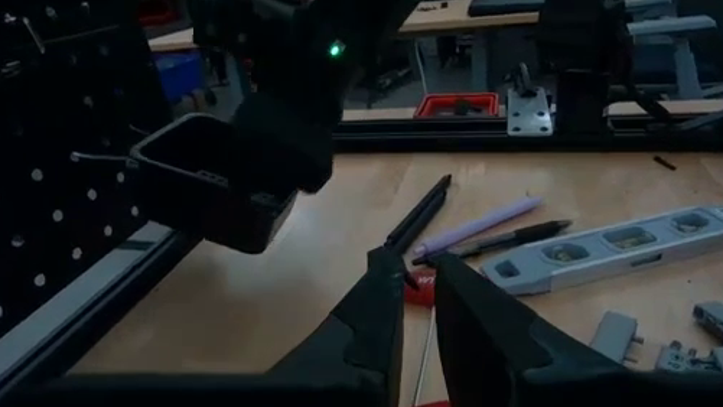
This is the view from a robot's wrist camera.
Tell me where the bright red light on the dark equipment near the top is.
The light on the dark equipment near the top is green, not red, and it is just left of the center of the view.
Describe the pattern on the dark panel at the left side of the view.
The dark panel has rows of round holes, like a pegboard.
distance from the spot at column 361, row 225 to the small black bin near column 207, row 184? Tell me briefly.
Straight line: 16.9 cm.
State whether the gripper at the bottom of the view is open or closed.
Nearly closed
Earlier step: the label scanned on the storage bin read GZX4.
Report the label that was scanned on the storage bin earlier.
The label scanned on the storage bin was GZX4.
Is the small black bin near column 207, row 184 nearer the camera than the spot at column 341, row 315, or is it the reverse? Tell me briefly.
The spot at column 341, row 315.
